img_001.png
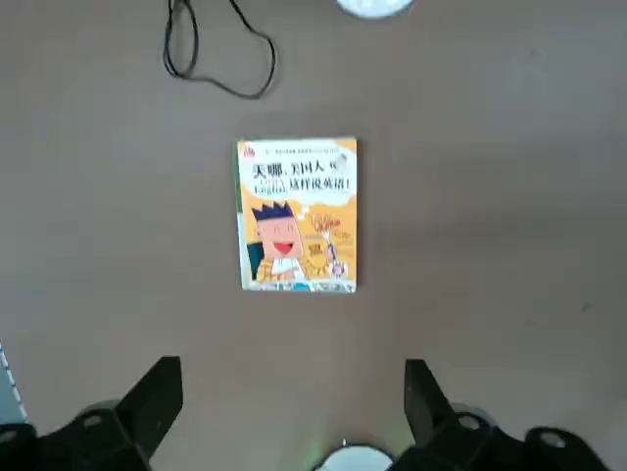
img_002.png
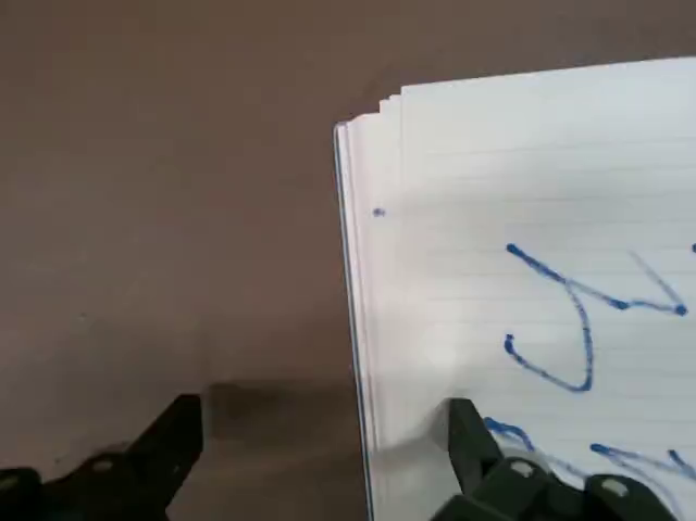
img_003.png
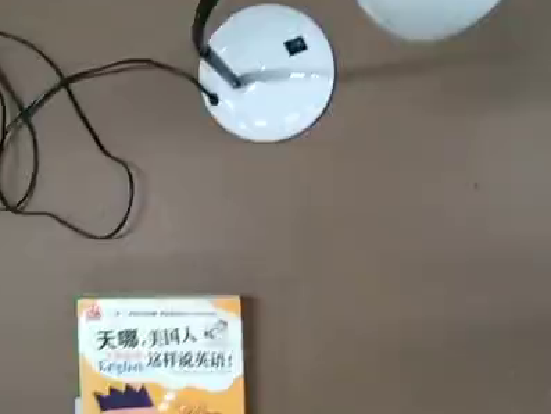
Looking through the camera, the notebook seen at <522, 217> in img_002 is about 13.7 cm away.
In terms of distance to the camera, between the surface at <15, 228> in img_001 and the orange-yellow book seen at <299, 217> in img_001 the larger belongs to the surface at <15, 228> in img_001.
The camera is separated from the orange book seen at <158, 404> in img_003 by 54.7 cm.
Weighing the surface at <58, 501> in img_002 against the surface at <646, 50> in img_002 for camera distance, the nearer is the surface at <58, 501> in img_002.
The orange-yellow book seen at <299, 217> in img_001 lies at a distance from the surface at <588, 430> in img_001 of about 62.9 cm.
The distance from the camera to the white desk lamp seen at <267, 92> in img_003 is 57.1 cm.
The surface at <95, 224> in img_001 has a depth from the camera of 66.0 cm.
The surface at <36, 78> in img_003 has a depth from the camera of 61.6 cm.
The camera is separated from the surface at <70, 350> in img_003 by 59.0 cm.
